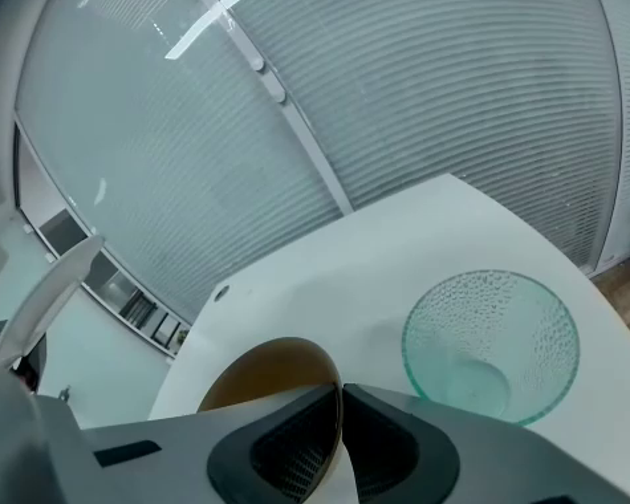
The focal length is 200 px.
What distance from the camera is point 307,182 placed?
575 mm

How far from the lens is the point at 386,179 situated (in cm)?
53.1

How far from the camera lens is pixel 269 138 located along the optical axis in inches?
20.63

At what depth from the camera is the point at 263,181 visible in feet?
1.940

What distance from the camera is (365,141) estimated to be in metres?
0.490

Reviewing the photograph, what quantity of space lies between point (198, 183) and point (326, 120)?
0.441 m

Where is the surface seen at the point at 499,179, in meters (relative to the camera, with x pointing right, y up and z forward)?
(0.542, 0.242, 0.451)

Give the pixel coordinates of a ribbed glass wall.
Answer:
(378, 78)

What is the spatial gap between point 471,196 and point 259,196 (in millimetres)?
556

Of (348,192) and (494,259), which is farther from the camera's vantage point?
(348,192)

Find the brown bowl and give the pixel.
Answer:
(261, 373)

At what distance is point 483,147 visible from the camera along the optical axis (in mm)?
422

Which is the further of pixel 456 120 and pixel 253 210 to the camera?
pixel 253 210

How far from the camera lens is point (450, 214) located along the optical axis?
281 mm

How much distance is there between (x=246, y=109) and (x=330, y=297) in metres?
0.537

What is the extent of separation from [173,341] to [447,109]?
2.893 meters

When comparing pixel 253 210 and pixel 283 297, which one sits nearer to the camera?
pixel 283 297

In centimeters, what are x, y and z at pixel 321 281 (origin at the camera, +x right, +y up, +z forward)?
(1.1, -5.1, 33.9)

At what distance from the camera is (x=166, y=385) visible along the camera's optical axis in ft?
1.243
